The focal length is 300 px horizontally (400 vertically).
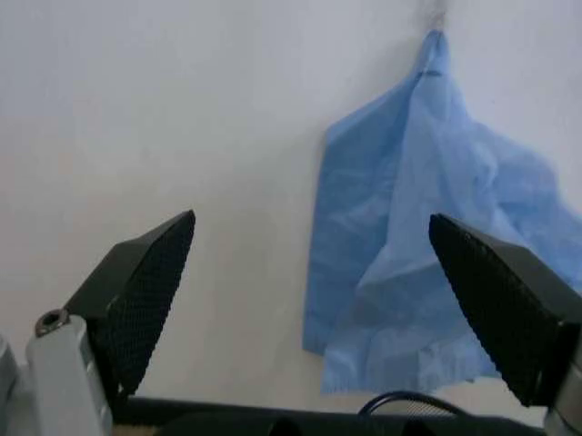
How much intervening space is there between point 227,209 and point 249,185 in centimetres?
5.0

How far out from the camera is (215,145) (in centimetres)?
49.0

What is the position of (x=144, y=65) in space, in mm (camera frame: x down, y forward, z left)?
(-180, 457, 226)

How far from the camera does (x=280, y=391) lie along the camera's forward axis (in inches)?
23.96

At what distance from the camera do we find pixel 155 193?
0.503 meters

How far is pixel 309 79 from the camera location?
0.475 meters

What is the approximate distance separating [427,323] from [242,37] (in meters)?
0.476

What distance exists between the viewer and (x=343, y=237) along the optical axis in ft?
1.709

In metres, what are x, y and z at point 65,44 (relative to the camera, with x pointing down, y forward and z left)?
(-0.199, 0.445, 0.341)

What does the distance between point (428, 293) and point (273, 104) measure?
355mm

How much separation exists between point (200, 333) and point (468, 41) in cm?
60.6

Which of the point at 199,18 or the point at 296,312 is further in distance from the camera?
the point at 296,312

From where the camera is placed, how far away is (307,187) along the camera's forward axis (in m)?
0.515

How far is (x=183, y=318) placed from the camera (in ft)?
1.836

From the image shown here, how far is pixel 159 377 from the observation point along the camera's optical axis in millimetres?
586

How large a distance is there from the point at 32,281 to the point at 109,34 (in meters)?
0.361

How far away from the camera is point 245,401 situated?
609mm

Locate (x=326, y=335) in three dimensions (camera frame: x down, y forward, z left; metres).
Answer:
(0.162, 0.552, -0.070)

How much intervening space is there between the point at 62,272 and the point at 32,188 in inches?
4.64
